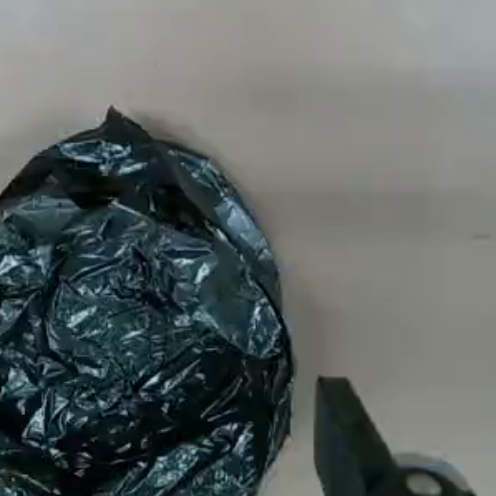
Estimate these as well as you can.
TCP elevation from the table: 41 cm
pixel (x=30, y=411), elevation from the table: 2 cm
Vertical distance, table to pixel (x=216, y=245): 12 cm
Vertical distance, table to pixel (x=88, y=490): 5 cm
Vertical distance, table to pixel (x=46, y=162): 9 cm
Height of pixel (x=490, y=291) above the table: 0 cm
